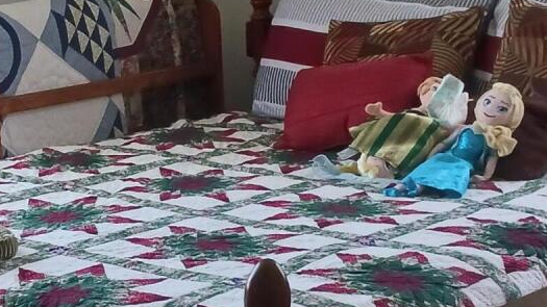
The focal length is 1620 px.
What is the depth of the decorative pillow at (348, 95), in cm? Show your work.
Endpoints: (287, 96), (432, 74)
Actual size: about 35.4 cm
Size in the image = sqrt((432 - 287)^2 + (96 - 74)^2) = 147 px
Depth = focal length * actual size / size in the image = 1620 * 35.4 / 147 = 390.1 cm
